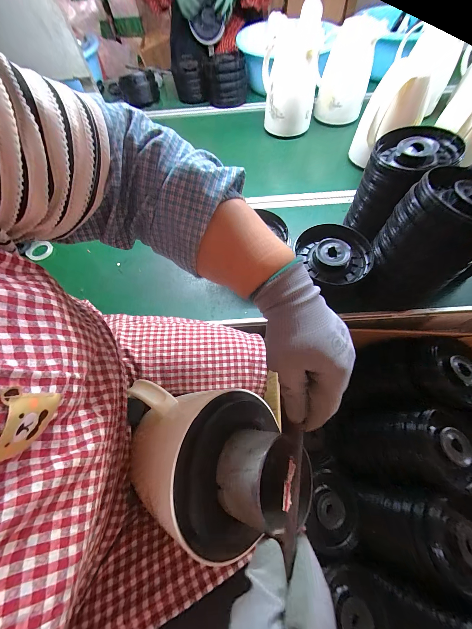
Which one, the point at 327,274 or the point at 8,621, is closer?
the point at 8,621

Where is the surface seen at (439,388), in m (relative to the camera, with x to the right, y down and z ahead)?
(0.419, 0.153, 0.491)

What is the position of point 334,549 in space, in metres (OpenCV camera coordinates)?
(0.199, 0.478, 0.485)

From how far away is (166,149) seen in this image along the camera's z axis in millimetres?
201

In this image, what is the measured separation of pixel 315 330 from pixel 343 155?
72.5cm

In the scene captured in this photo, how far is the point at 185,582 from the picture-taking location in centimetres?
23.8

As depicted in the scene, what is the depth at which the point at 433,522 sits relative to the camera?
440mm

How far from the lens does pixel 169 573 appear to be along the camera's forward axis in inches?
9.49

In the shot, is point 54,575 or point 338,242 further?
point 338,242

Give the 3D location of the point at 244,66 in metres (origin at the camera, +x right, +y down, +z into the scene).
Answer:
(0.023, -0.652, 0.629)

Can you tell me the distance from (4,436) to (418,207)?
20.47 inches

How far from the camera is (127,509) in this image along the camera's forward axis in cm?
27.4

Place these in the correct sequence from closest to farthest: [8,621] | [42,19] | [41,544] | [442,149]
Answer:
1. [8,621]
2. [41,544]
3. [442,149]
4. [42,19]

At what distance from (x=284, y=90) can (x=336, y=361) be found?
95.9 cm

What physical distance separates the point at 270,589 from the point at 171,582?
150mm

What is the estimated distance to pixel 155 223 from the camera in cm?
21.4

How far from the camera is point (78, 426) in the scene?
184 millimetres

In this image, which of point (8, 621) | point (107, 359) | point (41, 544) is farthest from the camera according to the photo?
point (107, 359)

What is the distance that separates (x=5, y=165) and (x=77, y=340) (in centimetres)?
12.4

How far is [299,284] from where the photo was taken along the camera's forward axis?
20.4 centimetres

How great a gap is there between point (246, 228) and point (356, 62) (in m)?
0.887

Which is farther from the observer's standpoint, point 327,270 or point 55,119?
point 327,270

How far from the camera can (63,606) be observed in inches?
5.36
